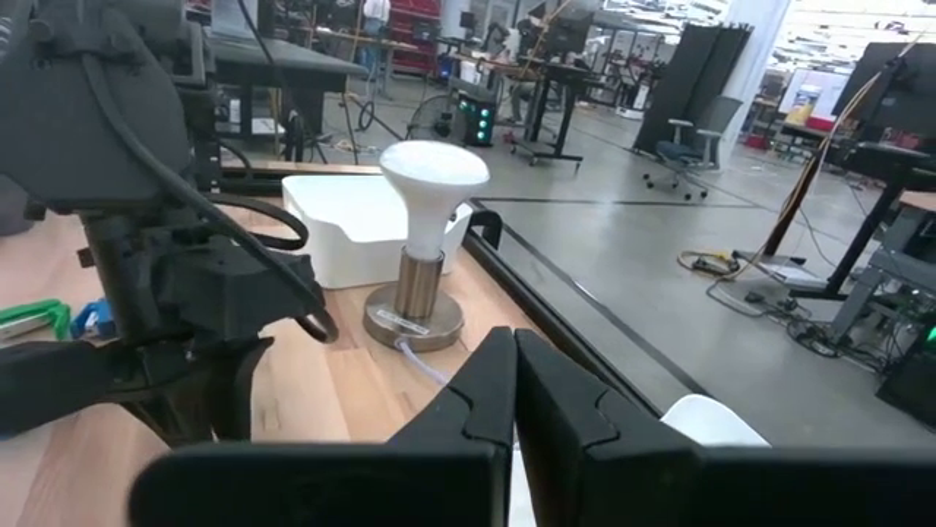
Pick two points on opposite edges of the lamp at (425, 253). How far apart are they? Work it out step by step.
Actual size ≈ 18.5 cm
Endpoints: (415, 350), (437, 142)
Size in pixels = √((437 − 415)² + (350 − 142)²) = 209 px
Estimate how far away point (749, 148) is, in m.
5.95
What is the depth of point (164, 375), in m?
0.23
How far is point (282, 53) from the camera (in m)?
1.10
